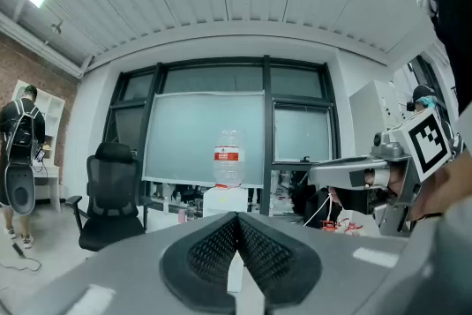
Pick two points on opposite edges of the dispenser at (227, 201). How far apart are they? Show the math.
Physical size ~ 28.9 cm
Endpoints: (203, 201), (247, 201)
Apparent size = 247 - 203 = 44 px
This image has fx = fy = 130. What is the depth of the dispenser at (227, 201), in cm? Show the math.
Depth = focal length * physical size / apparent size = 130 * 28.9 / 44 = 85.4 cm
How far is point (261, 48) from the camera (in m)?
1.495
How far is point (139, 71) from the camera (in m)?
1.802
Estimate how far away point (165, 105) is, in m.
1.694
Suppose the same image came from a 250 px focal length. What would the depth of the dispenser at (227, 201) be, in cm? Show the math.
Depth = focal length * physical size / apparent size = 250 * 28.9 / 44 = 164.2 cm
